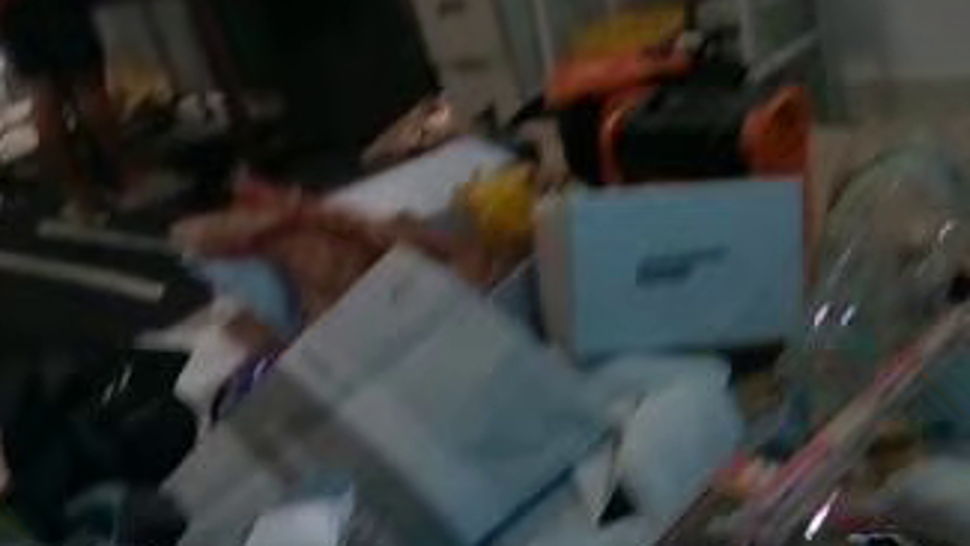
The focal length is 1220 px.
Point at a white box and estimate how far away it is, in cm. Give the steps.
Location: (679, 264)
Edge pixels: (538, 279), (800, 258)
Span in the image = √((800 - 538)² + (279 - 258)²) = 263 px
Real span ≈ 11.2 cm
Depth = focal length × real span / span in the image = 1220 × 11.2 / 263 = 52.0 cm
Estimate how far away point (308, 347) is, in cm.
52.0
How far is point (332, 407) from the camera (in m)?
0.494
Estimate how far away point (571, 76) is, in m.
0.697
